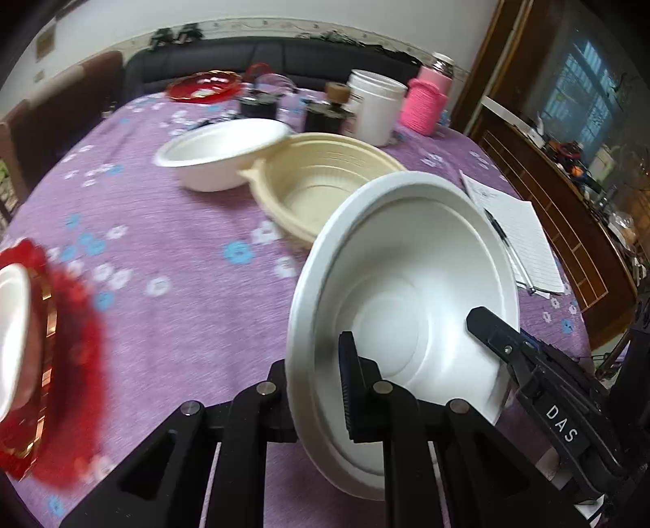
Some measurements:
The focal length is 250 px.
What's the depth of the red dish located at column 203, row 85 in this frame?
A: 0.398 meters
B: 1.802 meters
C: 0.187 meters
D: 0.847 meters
A
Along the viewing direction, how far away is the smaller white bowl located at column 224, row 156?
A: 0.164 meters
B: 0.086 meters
A
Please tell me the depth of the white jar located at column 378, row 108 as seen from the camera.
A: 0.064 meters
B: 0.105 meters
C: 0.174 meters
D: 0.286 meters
D
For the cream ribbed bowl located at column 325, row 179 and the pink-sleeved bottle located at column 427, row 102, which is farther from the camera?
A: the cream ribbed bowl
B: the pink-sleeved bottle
B
